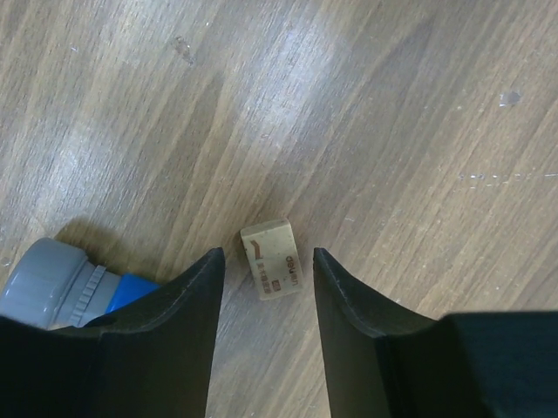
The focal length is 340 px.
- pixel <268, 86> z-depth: 143 millimetres
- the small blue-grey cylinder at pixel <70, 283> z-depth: 123 millimetres
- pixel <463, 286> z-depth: 187 millimetres
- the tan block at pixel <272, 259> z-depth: 149 millimetres
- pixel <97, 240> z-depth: 146 millimetres
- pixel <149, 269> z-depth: 154 millimetres
